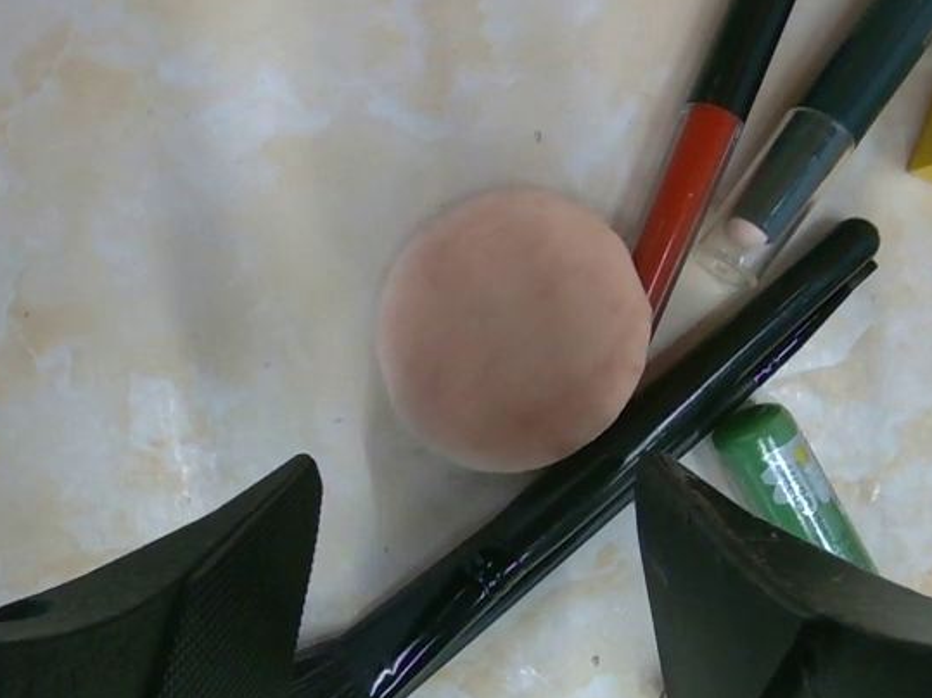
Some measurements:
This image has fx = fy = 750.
I need to move sideways to line up with the long black brush @ 355,674, and the move is 3 cm to the left.
The camera sees the long black brush @ 355,674 at a depth of 17 cm.
